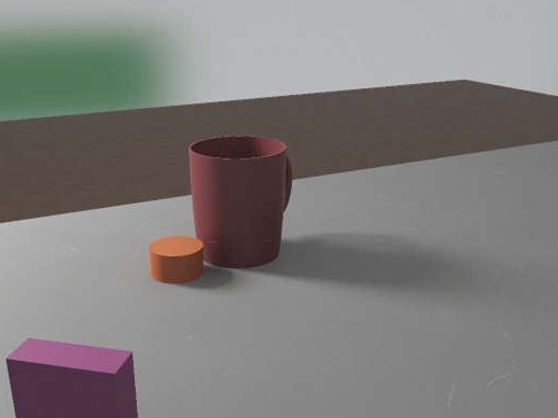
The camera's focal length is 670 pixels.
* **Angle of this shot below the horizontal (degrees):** 19
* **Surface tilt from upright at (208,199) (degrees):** 2
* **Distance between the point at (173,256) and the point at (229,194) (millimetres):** 70
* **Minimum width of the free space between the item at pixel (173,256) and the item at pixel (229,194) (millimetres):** 7
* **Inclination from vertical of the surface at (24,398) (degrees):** 0
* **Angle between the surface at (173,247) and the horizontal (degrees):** 0
